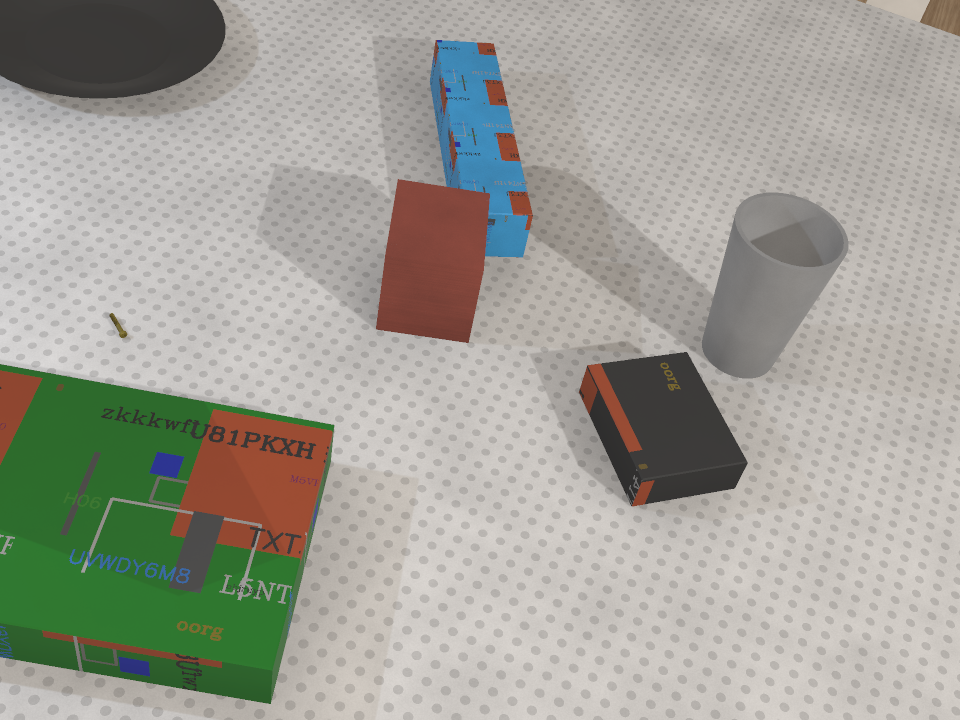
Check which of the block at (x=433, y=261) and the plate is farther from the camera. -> The plate.
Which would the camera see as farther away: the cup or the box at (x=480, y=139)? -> The box.
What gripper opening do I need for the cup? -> 6.1 cm.
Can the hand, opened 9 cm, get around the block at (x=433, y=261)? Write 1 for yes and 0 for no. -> 1
